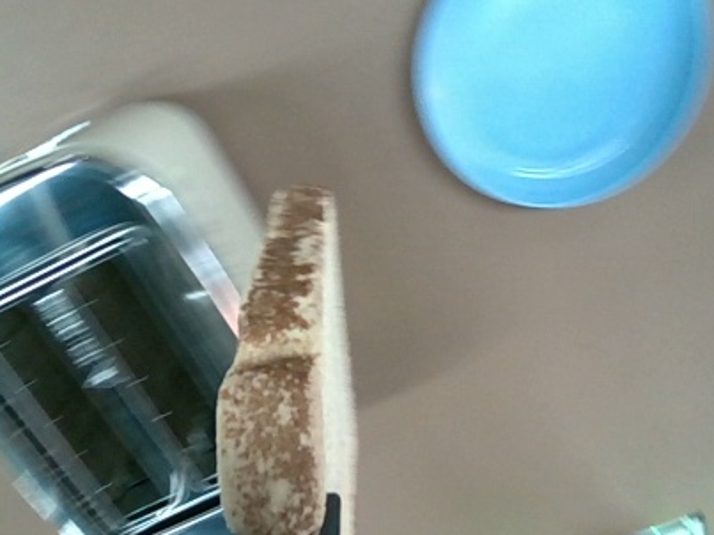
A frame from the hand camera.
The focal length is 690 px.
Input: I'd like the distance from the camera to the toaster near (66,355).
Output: 33.9 centimeters
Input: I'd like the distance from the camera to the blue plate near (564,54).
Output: 48.3 centimeters
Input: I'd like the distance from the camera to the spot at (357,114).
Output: 49.0 centimeters
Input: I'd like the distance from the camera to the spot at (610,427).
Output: 61.2 centimeters
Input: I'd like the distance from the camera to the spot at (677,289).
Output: 56.9 centimeters
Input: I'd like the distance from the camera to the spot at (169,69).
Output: 46.6 centimeters
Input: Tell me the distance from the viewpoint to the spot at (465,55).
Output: 47.3 centimeters
